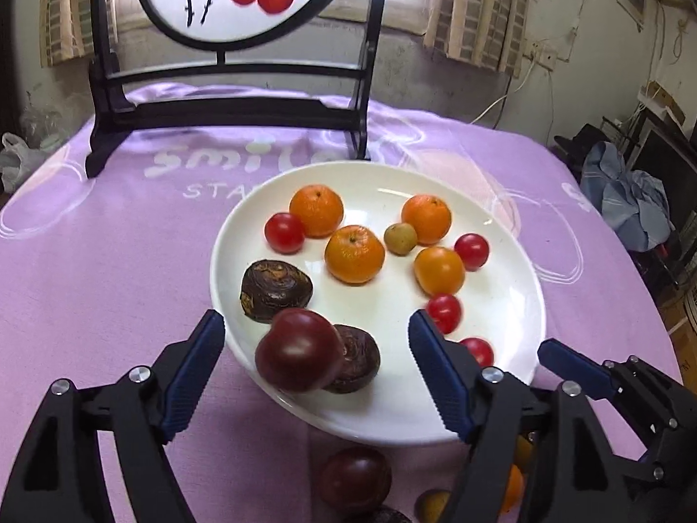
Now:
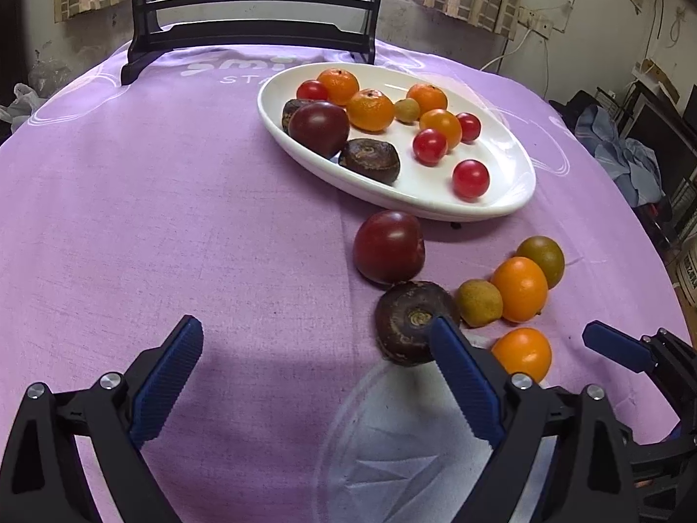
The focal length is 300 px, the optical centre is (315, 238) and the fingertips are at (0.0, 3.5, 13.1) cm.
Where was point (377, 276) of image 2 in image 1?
[339, 509]
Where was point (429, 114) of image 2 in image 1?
[427, 254]
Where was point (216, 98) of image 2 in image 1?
[176, 224]
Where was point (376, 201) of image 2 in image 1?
[345, 437]
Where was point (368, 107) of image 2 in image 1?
[350, 257]
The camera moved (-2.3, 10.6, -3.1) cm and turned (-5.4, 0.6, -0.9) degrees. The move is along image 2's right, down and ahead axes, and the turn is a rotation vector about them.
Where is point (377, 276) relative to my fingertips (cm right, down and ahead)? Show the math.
Same point in image 1: (339, 509)
Lens distortion: too large to triangulate
Depth by eye ≈ 14.7 cm
Right of the camera = (x - centre x) × depth / focal length = (377 - 315) × 14.7 / 300 = 3.0 cm
Down from the camera = (y - centre y) × depth / focal length = (276 - 238) × 14.7 / 300 = 1.9 cm
From the fingertips = (right, down, depth) - fingertips = (3.0, 1.9, 14.7) - (0.0, 3.5, 13.1) = (3.0, -1.6, 1.6) cm
Is that point where the fingertips would close? no
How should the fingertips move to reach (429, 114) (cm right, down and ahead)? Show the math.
Same point in image 1: (427, 254)
Lens distortion: too large to triangulate
Depth by eye ≈ 23.7 cm
Right of the camera ≈ 10.1 cm
Down from the camera ≈ -11.0 cm
From the fingertips = (right, down, depth) - fingertips = (10.1, -11.0, 23.7) - (0.0, 3.5, 13.1) = (10.1, -14.5, 10.6) cm
Is that point where the fingertips would close? no
